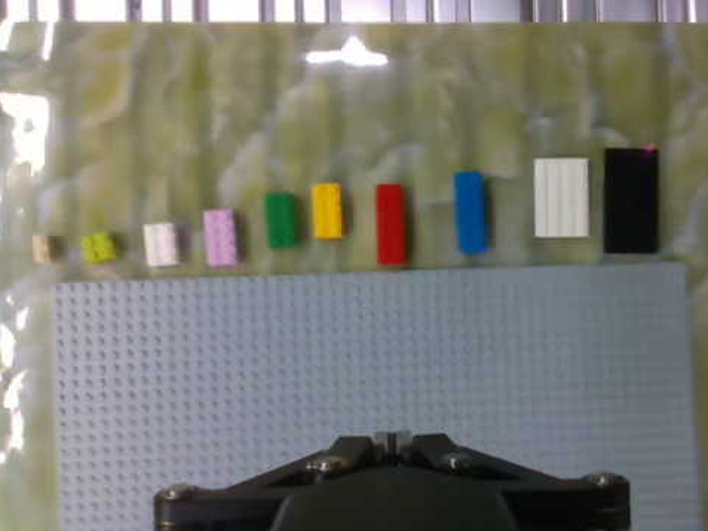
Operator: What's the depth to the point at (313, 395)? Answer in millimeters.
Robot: 405 millimetres
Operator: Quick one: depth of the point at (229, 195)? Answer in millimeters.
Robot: 410 millimetres
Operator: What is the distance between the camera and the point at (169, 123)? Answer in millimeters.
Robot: 412 millimetres
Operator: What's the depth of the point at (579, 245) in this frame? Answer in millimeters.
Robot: 401 millimetres
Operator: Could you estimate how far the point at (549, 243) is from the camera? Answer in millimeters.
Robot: 402 millimetres
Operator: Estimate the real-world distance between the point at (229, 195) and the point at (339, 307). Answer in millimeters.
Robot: 95 millimetres
